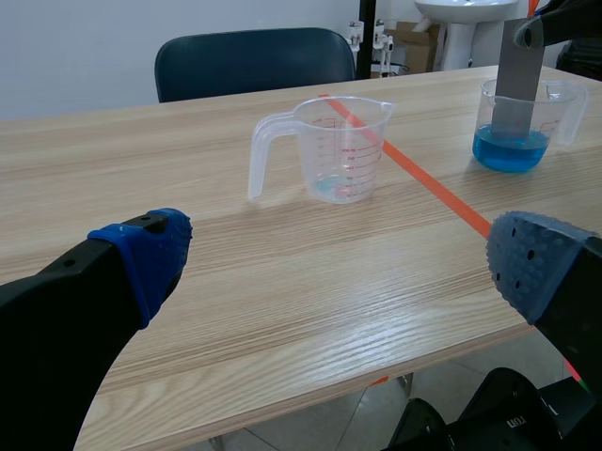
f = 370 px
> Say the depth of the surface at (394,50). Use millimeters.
about 2506 millimeters
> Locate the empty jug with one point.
(339,151)
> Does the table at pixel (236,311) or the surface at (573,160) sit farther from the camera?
the surface at (573,160)
